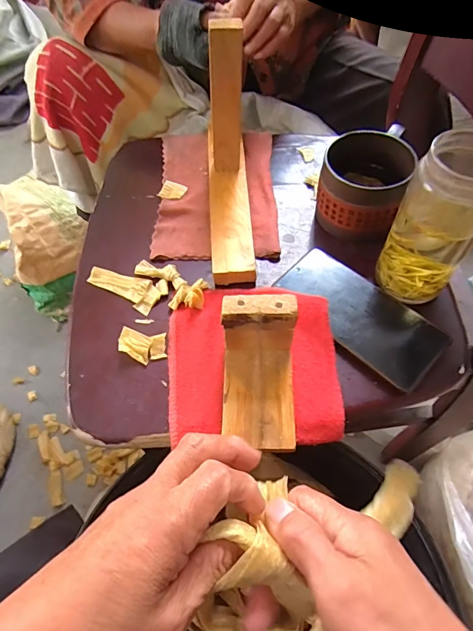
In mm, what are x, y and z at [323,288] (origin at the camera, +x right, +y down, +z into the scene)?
(89, -28, 410)

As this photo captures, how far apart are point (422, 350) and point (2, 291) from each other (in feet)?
3.207

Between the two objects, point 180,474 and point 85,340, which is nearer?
point 180,474

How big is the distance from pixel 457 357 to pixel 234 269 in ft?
0.758

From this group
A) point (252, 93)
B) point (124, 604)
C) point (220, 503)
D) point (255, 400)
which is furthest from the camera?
point (252, 93)

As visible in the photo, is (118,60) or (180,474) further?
(118,60)

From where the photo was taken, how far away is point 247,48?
1.657 ft

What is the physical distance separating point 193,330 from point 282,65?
549 mm

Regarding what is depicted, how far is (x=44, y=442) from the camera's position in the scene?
2.563 ft

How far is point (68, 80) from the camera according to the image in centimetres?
60.7

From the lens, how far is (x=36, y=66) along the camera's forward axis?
614 mm

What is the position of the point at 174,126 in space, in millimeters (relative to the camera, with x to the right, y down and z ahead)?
(-113, -344, 725)

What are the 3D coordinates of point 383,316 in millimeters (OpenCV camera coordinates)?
(159, 1, 431)

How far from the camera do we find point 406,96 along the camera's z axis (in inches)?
21.03

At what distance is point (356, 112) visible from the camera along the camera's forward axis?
2.111 feet

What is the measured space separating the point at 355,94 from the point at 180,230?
41.0 centimetres

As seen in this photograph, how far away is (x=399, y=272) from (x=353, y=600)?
0.288 m

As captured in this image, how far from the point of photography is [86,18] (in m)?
0.583

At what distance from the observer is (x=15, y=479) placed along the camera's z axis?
2.539ft

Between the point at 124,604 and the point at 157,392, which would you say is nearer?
the point at 124,604

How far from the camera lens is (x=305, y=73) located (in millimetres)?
707

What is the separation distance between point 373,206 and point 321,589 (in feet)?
1.134

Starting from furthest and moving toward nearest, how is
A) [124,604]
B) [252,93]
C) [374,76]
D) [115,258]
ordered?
[252,93] > [374,76] > [115,258] > [124,604]
